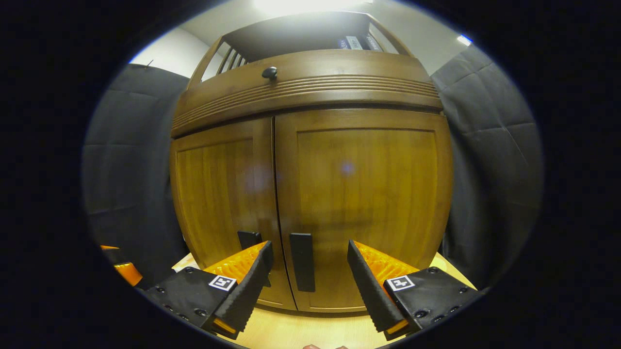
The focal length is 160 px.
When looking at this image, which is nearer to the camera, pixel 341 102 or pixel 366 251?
pixel 366 251

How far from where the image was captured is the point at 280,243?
0.230 metres

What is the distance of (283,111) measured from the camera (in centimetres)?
21.4

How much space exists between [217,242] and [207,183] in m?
0.141

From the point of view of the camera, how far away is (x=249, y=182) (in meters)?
0.229

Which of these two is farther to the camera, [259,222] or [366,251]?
[259,222]

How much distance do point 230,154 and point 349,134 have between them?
0.189m

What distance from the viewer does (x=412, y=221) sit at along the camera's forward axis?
0.632 feet

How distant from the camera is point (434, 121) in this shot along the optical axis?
171mm

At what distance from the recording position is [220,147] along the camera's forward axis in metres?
0.234

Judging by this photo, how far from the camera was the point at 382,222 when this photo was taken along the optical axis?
0.661 feet

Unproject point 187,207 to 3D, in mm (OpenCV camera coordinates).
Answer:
(-281, 74, 262)

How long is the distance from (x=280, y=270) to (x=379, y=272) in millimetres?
222

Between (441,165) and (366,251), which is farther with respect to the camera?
(441,165)

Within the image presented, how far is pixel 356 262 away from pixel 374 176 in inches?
5.10

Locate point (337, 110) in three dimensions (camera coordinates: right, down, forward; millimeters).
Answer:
(36, -108, 199)

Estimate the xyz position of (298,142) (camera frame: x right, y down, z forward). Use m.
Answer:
(-0.018, -0.057, 0.210)

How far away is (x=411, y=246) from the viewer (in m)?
0.196

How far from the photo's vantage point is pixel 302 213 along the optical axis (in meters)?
0.219

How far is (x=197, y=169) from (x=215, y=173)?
0.055 m

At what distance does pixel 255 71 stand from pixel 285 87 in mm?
87
